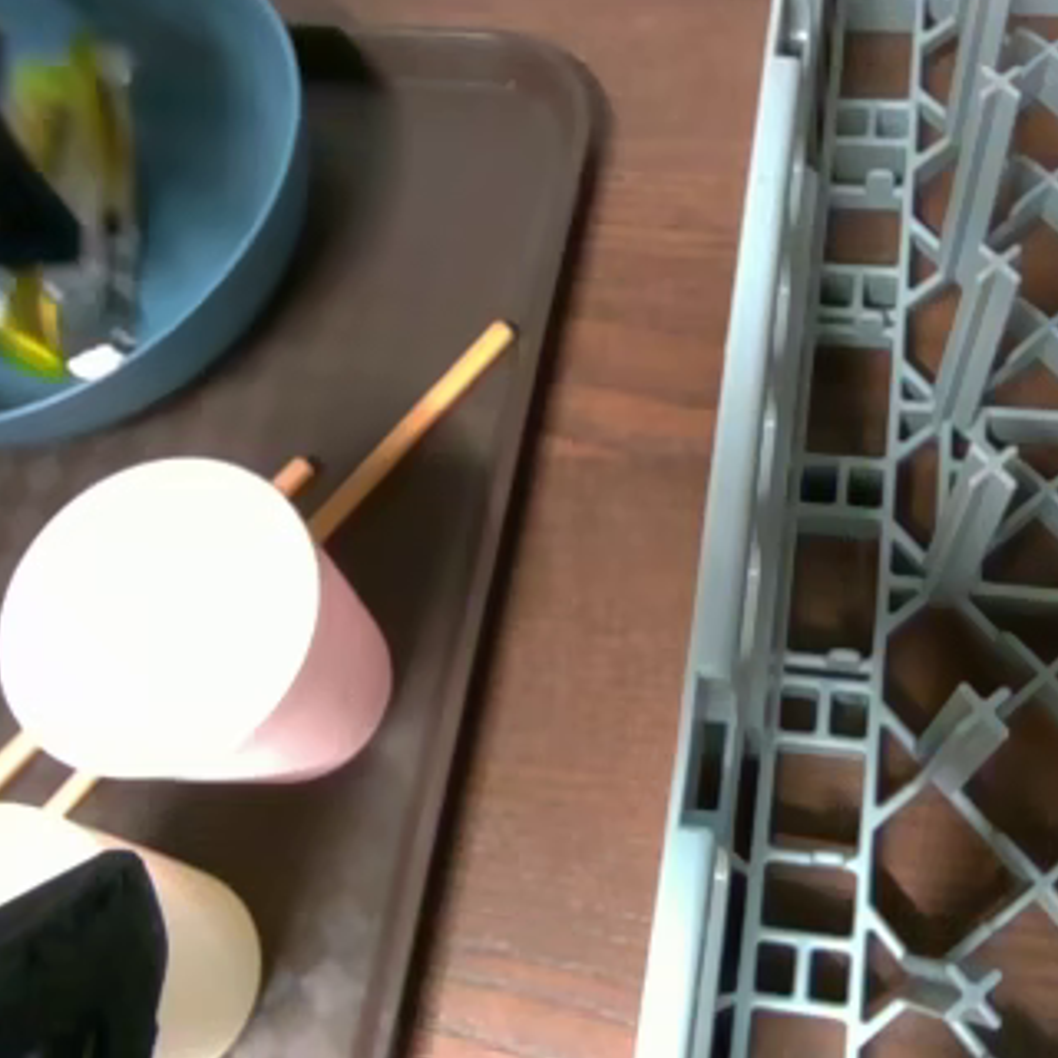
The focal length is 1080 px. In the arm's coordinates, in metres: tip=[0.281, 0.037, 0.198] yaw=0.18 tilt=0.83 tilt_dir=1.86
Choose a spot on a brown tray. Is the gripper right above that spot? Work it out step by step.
Brown tray: pixel (454, 114)
Spot straight below the gripper: (754, 977)
Offset right in the picture ≈ -0.107 m
Offset up in the picture ≈ 0.297 m
Picture right, in the arm's axes = (cos(yaw), sin(yaw)) = (cos(0.18), sin(0.18)) = (0.984, 0.179)
Picture up, in the arm's axes = (-sin(yaw), cos(yaw)) = (-0.179, 0.984)
Move = offset right × picture right + offset up × picture up = -0.107 × (0.984, 0.179) + 0.297 × (-0.179, 0.984) = (-0.158, 0.273) m
New position = tip + move = (0.281, 0.037) + (-0.158, 0.273) = (0.123, 0.310) m
Length of the move = √((-0.158)² + 0.273²) = 0.315 m
Lined up (within 0.02 m)? 0.315 ≥ 0.02, so no
